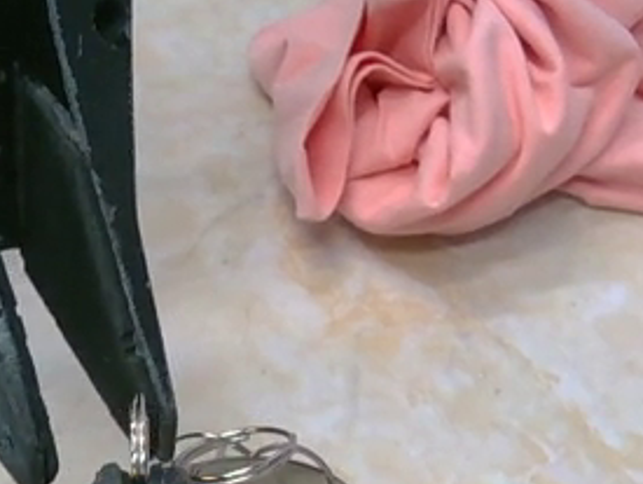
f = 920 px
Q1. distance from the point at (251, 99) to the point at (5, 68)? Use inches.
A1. 12.0

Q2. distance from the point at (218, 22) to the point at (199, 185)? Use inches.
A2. 5.8

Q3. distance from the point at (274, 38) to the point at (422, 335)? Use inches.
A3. 7.2

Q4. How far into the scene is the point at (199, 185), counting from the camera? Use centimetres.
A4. 42.8

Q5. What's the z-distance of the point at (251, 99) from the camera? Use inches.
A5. 19.0

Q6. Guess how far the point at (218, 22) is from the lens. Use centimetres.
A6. 53.9

